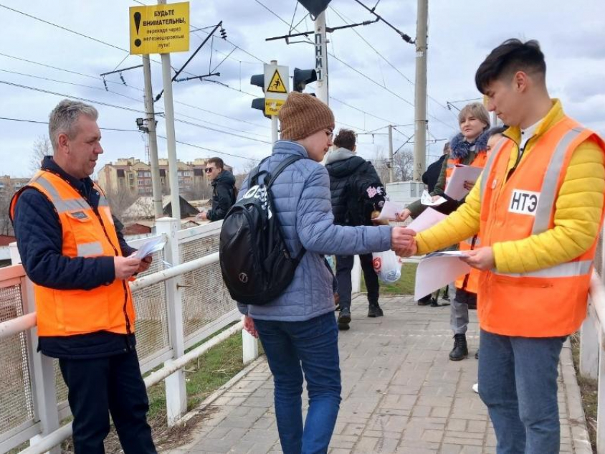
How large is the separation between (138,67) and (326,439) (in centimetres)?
2618

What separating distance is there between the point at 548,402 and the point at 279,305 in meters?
1.22

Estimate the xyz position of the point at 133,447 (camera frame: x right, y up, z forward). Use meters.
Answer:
(-0.88, -1.15, 3.05)

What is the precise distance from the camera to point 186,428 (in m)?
4.03

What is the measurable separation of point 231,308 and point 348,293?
4.73 ft

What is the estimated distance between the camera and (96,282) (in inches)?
102

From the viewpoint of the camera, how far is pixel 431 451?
136 inches

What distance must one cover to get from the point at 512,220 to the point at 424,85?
13.8 meters

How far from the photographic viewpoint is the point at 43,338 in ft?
8.93

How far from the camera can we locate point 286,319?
2.76 metres

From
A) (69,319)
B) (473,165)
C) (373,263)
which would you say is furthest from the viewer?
(373,263)

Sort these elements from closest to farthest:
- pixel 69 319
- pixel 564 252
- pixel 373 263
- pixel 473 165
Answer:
pixel 564 252 < pixel 69 319 < pixel 473 165 < pixel 373 263

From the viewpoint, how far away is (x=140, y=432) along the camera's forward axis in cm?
304

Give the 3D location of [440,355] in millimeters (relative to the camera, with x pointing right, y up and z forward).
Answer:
(1242, -1155, 5260)

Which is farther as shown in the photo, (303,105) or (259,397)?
(259,397)

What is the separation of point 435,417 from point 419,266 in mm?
1768

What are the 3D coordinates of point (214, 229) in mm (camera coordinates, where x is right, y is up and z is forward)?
(-754, -25, 5020)

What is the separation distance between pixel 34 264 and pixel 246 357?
10.9ft

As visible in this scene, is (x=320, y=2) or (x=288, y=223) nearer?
(x=288, y=223)

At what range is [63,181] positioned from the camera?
2.72m

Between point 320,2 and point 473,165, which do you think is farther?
point 320,2

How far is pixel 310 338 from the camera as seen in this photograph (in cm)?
283

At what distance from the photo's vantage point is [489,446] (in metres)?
3.47
